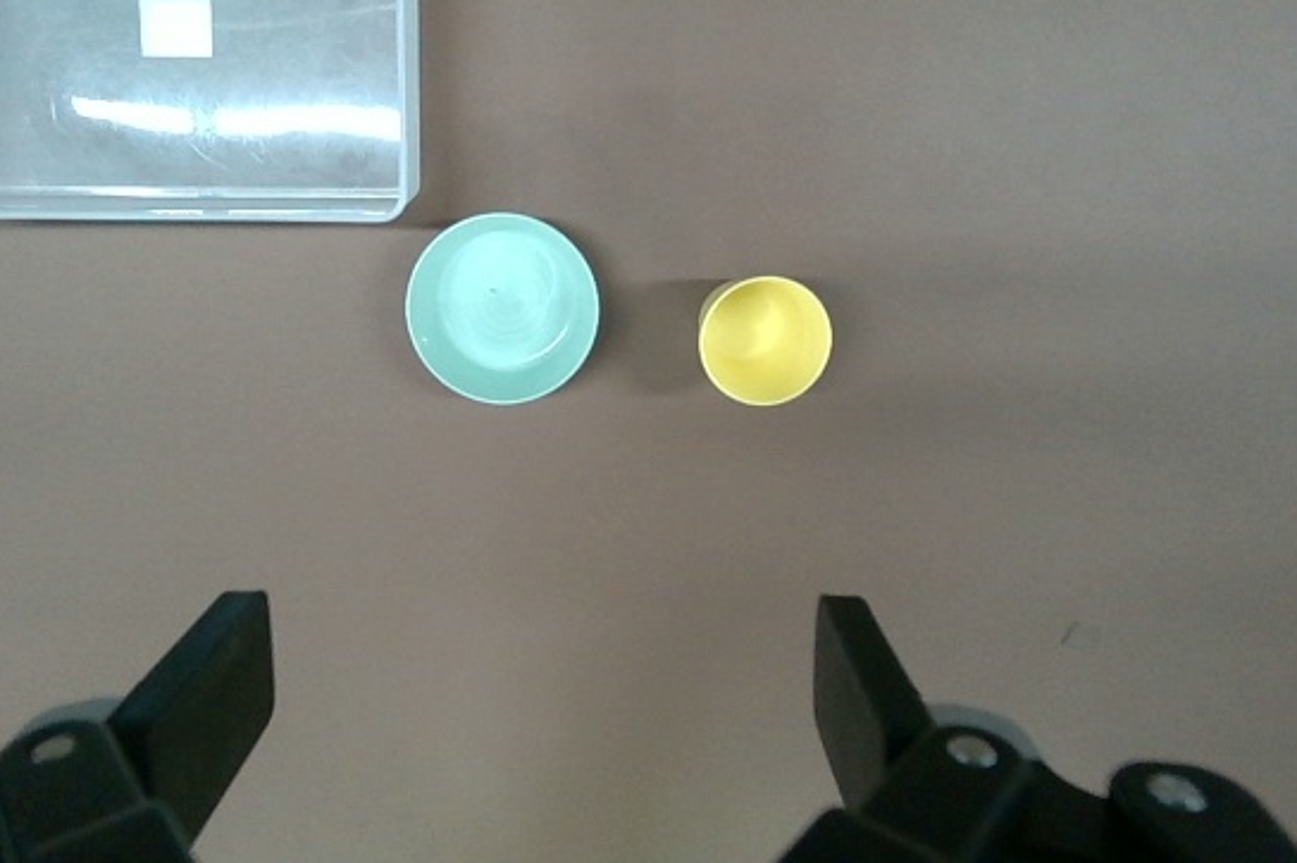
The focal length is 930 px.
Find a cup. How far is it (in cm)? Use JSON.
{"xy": [766, 327], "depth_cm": 60.4}
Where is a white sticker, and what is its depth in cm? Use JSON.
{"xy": [172, 27], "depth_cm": 58.4}
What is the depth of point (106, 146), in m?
0.593
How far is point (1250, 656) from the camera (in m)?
0.658
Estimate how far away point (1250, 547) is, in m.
0.648
